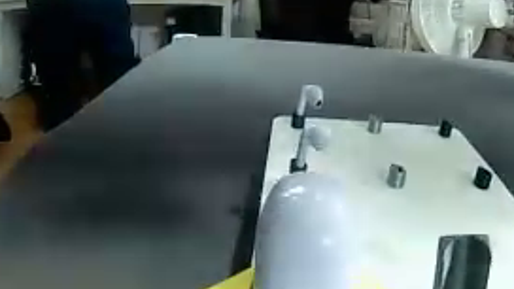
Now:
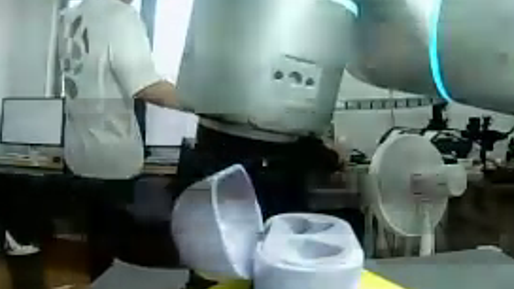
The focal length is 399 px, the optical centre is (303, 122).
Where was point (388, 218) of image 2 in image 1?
[428, 38]
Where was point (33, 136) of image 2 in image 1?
out of view
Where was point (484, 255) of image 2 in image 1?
out of view
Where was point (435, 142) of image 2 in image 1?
out of view
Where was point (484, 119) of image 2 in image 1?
out of view
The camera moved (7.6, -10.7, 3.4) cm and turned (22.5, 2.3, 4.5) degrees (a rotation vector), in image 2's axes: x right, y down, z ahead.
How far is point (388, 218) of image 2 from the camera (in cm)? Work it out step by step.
In image 1: (428, 38)
Lens distortion: too large to triangulate
Estimated depth ≈ 114.4 cm
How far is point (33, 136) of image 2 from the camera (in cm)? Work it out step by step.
In image 1: out of view, so can't triangulate
Estimated depth ≈ 230.4 cm
